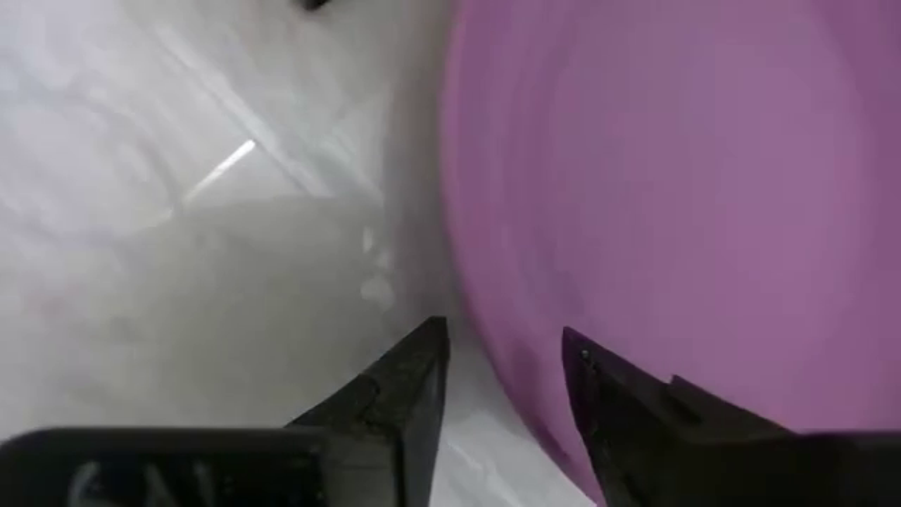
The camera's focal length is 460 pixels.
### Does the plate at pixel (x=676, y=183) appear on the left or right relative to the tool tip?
right

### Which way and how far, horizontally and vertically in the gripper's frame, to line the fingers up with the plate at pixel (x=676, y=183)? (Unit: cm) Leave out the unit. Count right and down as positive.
[5.3, -2.9]

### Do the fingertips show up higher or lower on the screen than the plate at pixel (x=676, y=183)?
lower

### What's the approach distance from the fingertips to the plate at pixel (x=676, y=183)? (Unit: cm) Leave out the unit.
3.3

